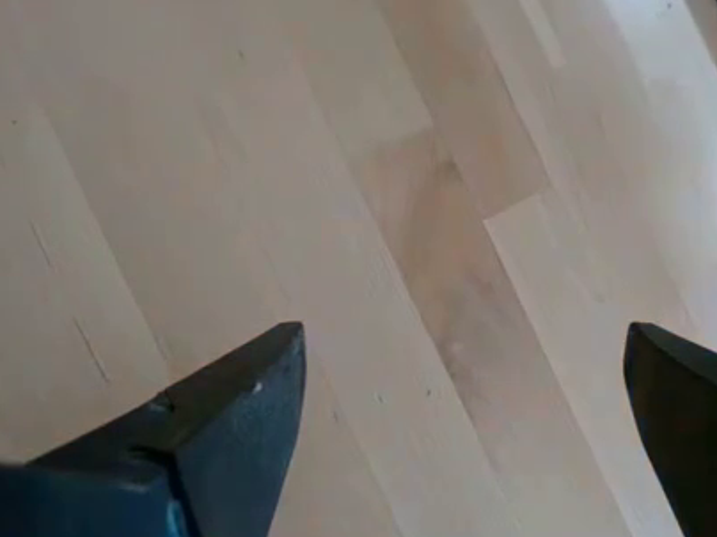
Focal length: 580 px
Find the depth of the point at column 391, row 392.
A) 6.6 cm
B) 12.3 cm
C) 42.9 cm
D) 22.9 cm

D

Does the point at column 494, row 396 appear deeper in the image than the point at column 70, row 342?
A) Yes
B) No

A

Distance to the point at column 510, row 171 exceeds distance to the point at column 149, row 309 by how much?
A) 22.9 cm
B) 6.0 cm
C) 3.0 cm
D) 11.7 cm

B

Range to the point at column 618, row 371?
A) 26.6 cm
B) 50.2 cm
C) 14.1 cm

A

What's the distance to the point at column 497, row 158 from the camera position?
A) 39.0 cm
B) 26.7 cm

B

